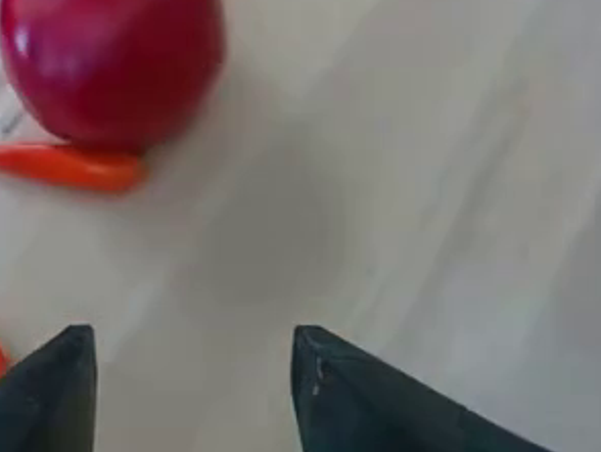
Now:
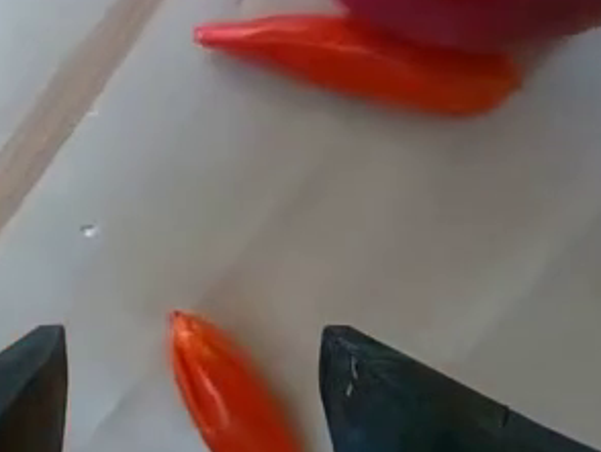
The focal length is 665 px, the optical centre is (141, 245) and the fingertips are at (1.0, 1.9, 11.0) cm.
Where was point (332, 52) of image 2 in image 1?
[45, 158]
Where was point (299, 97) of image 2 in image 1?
[31, 190]
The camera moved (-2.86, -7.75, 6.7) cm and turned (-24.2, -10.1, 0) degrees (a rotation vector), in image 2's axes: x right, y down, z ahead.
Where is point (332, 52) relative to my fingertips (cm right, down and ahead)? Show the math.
In image 1: (45, 158)
Lens distortion: small
With the camera's turn undone = (45, 158) rotated by (24.2, 10.1, 0) degrees = (159, -163)
Parallax in y = -163 − 52 = -215 px
Pixels from centre = -163 − 245 = -408 px
Depth = (focal length × move down − pixels from centre × move ahead) / parallax = (665 × (-7.75) − (-408) × 6.7) / (-215) = (-5153.75 − (-2733.6)) / (-215) = -2420.15 / (-215) = 11.3 cm
Right of the camera = (x − centre x) × depth / focal length = (332 − 141) × 11.3 / 665 = 3.2 cm
Down from the camera = (y − centre y) × depth / focal length = (52 − 245) × 11.3 / 665 = -3.3 cm
Offset = (right, down, depth) − fingertips = (3.2, -3.3, 11.3) − (1.0, 1.9, 11.0) = (2.2, -5.2, 0.3) cm
Would closing now pinch that exact spot? no
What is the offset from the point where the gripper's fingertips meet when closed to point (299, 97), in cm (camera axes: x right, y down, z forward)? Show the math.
In image 1: (31, 190)
Lens distortion: small
With the camera's turn undone = (31, 190) rotated by (24.2, 10.1, 0) degrees = (144, -120)
Parallax in y = -120 − 97 = -217 px
Pixels from centre = -120 − 245 = -365 px
Depth = (focal length × move down − pixels from centre × move ahead) / parallax = (665 × (-7.75) − (-365) × 6.7) / (-217) = (-5153.75 − (-2445.5)) / (-217) = -2708.25 / (-217) = 12.5 cm
Right of the camera = (x − centre x) × depth / focal length = (299 − 141) × 12.5 / 665 = 3.0 cm
Down from the camera = (y − centre y) × depth / focal length = (97 − 245) × 12.5 / 665 = -2.8 cm
Offset = (right, down, depth) − fingertips = (3.0, -2.8, 12.5) − (1.0, 1.9, 11.0) = (2.0, -4.7, 1.5) cm
Would closing now pinch that exact spot? no
